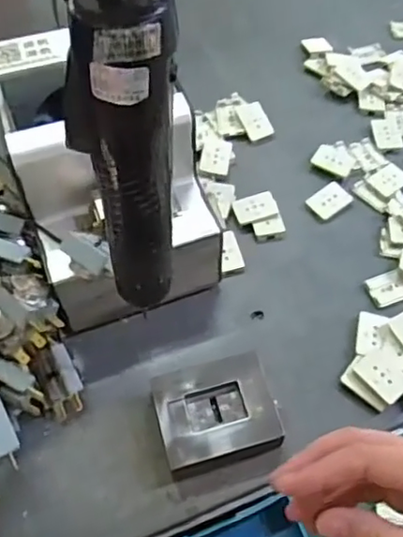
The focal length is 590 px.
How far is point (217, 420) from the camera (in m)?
0.404
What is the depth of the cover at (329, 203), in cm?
54.8
